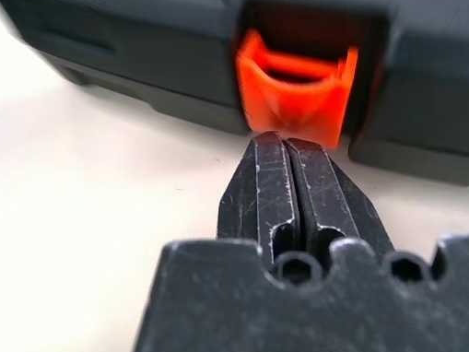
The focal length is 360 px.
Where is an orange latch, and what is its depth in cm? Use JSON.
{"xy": [294, 95], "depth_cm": 8.2}
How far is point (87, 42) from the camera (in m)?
0.108
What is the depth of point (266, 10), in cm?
8.3
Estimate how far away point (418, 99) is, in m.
0.080
